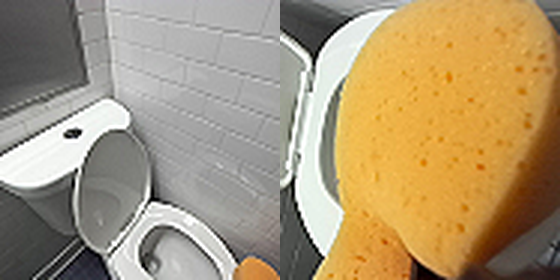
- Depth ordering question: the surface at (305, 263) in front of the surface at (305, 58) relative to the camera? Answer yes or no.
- no
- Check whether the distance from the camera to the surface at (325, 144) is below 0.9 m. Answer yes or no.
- yes
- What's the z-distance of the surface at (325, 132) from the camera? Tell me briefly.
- Close to 0.481 m.
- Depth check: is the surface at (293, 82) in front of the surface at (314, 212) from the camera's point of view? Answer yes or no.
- no
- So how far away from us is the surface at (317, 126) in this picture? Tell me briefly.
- Estimated at 0.482 m.
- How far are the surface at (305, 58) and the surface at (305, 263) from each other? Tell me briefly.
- About 0.812 m.
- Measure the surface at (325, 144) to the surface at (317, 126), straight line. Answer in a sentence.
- The distance is about 0.038 m.
